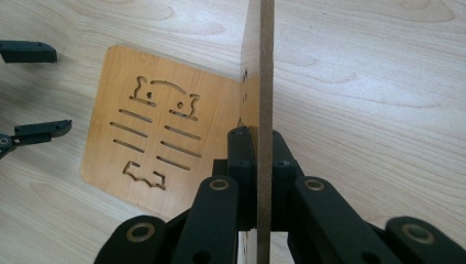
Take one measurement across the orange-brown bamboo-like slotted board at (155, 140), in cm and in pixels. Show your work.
Actual span ~ 13.7 cm
Opposite edges: (136, 203), (179, 64)
Span in the image = sqrt((179 - 136)**2 + (203 - 64)**2) = 145 px
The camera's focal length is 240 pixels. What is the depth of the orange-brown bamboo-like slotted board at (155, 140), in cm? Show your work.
Distance from the camera = focal length * actual span / span in the image = 240 * 13.7 / 145 = 22.7 cm
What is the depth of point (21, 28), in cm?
24.9
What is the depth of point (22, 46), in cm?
21.0
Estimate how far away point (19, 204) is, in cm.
27.0
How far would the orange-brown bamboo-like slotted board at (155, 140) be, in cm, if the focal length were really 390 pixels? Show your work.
Distance from the camera = focal length * actual span / span in the image = 390 * 13.7 / 145 = 36.8 cm
